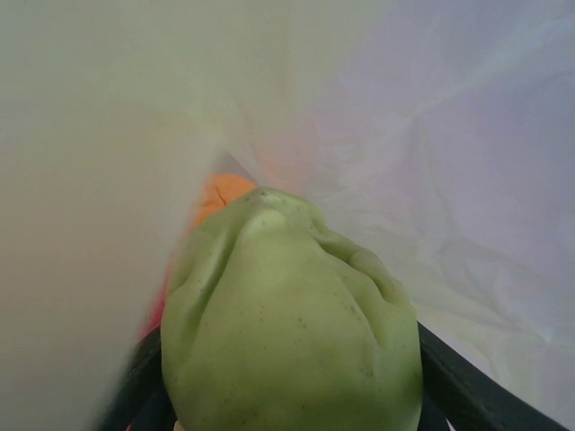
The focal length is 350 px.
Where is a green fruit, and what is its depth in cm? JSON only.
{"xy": [290, 327], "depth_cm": 7.3}
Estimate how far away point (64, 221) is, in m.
0.17
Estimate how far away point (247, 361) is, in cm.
7.2
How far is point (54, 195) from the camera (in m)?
0.18
